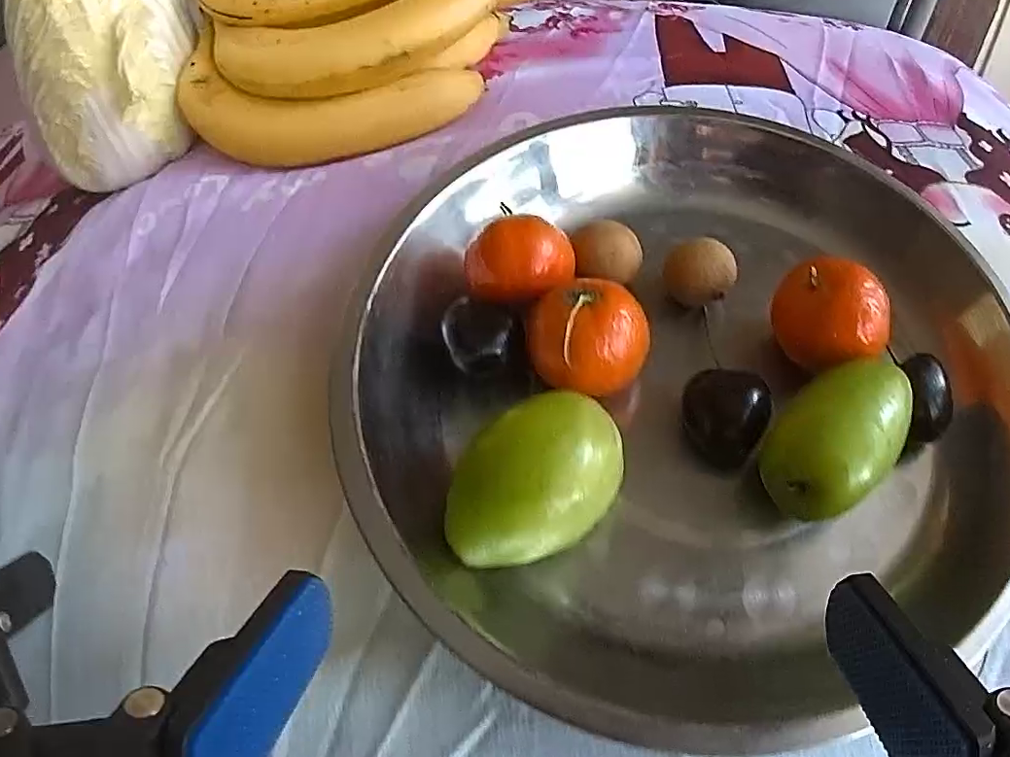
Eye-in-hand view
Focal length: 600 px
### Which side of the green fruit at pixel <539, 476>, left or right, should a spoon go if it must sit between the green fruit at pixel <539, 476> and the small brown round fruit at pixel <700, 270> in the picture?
right

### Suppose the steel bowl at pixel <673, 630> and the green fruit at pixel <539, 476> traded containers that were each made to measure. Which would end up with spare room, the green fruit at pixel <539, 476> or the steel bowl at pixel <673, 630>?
the green fruit

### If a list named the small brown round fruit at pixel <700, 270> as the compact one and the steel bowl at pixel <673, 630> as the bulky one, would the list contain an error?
no

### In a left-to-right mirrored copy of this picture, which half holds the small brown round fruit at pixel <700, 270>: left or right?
left

